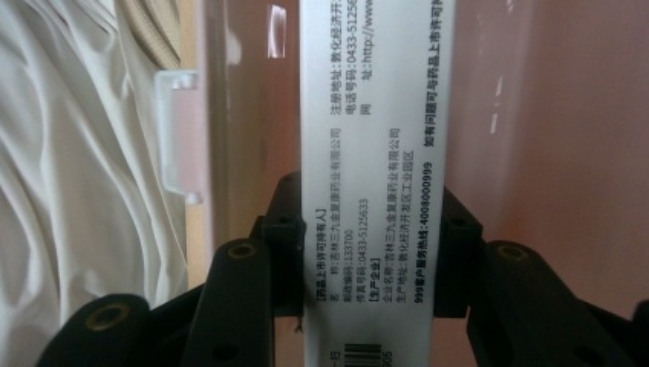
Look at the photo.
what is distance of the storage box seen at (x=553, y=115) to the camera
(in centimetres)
~20.4 centimetres
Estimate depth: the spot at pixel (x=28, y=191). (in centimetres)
~20.4 centimetres
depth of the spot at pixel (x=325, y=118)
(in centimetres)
~6.9 centimetres
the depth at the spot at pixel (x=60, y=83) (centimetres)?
~21.2 centimetres
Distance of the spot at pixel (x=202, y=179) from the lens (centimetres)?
~10.1 centimetres
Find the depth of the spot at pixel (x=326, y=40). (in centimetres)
~6.5 centimetres
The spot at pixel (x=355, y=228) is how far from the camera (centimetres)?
~7.4 centimetres
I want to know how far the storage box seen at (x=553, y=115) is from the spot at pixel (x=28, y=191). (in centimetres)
~32.8 centimetres
